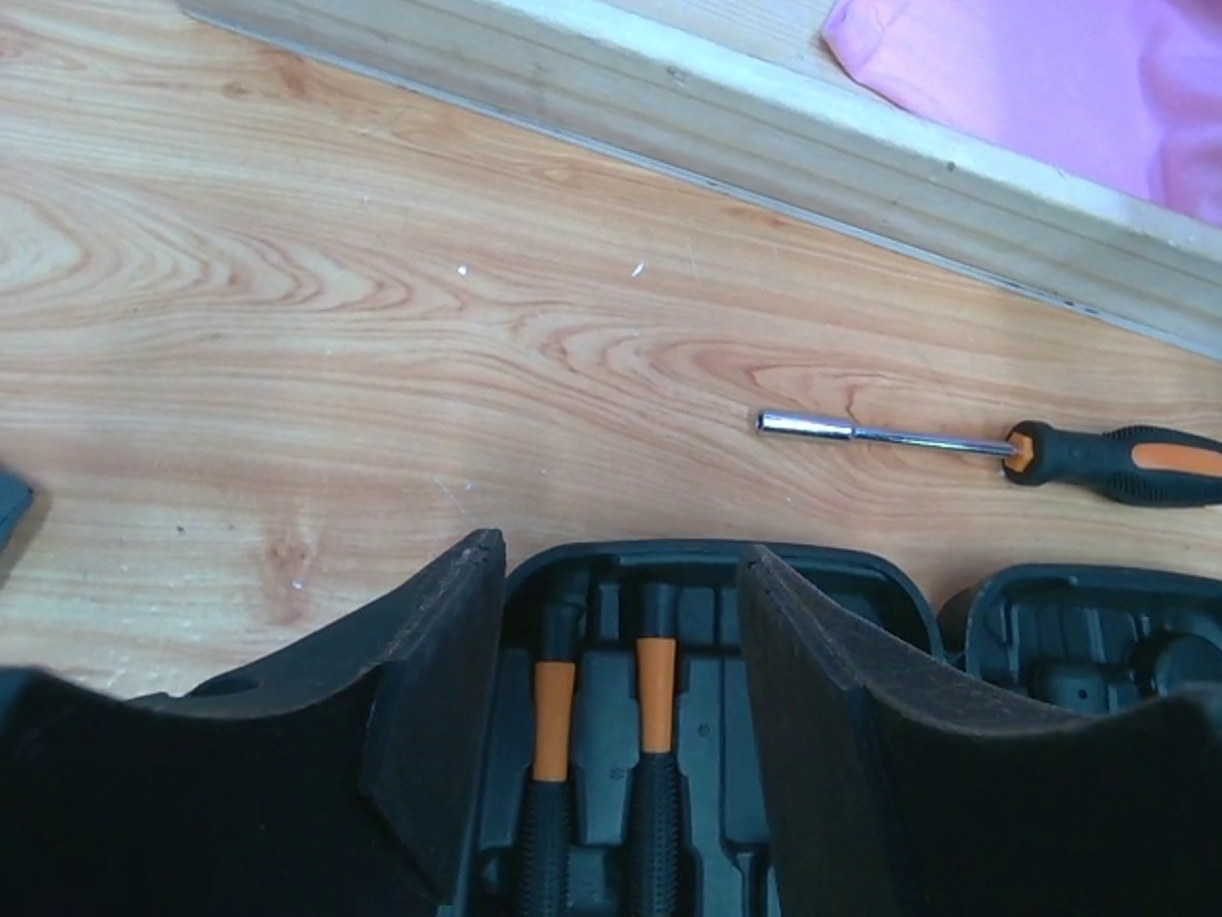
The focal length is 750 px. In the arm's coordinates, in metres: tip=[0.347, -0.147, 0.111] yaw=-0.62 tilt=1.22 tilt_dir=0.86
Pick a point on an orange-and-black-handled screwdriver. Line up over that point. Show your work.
Orange-and-black-handled screwdriver: at (545, 810)
Spot straight below the gripper: (566, 606)
Error right in the picture ≈ -0.003 m
Error up in the picture ≈ -0.054 m
Picture right, in the arm's axes = (cos(yaw), sin(yaw)) = (cos(-0.62), sin(-0.62)) = (0.814, -0.581)
Picture up, in the arm's axes = (-sin(yaw), cos(yaw)) = (0.581, 0.814)
Move = error right * picture right + error up * picture up = -0.003 * (0.814, -0.581) + (-0.054) * (0.581, 0.814) = (-0.034, -0.042) m
Goal = tip + move = (0.347, -0.147) + (-0.034, -0.042) = (0.313, -0.189) m
Length of the move = sqrt((-0.034)^2 + (-0.042)^2) = 0.054 m
Already lined up (within 0.02 m)? 0.054 >= 0.02, so no
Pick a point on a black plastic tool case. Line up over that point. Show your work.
Black plastic tool case: at (728, 877)
Spot straight below the gripper: (566, 606)
Error right in the picture ≈ 0.049 m
Error up in the picture ≈ -0.072 m
Picture right, in the arm's axes = (cos(yaw), sin(yaw)) = (cos(-0.62), sin(-0.62)) = (0.814, -0.581)
Picture up, in the arm's axes = (-sin(yaw), cos(yaw)) = (0.581, 0.814)
Move = error right * picture right + error up * picture up = 0.049 * (0.814, -0.581) + (-0.072) * (0.581, 0.814) = (-0.002, -0.087) m
Goal = tip + move = (0.347, -0.147) + (-0.002, -0.087) = (0.345, -0.234) m
Length of the move = sqrt((-0.002)^2 + (-0.087)^2) = 0.087 m
Already lined up (within 0.02 m)? 0.087 >= 0.02, so no
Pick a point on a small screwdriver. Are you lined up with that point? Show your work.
Small screwdriver: at (1142, 467)
Spot straight below the gripper: (566, 606)
Error right in the picture ≈ 0.212 m
Error up in the picture ≈ 0.061 m
Picture right, in the arm's axes = (cos(yaw), sin(yaw)) = (cos(-0.62), sin(-0.62)) = (0.814, -0.581)
Picture up, in the arm's axes = (-sin(yaw), cos(yaw)) = (0.581, 0.814)
Move = error right * picture right + error up * picture up = 0.212 * (0.814, -0.581) + 0.061 * (0.581, 0.814) = (0.208, -0.074) m
Goal = tip + move = (0.347, -0.147) + (0.208, -0.074) = (0.555, -0.221) m
Length of the move = sqrt(0.208^2 + (-0.074)^2) = 0.221 m
Lined up (within 0.02 m)? 0.221 >= 0.02, so no
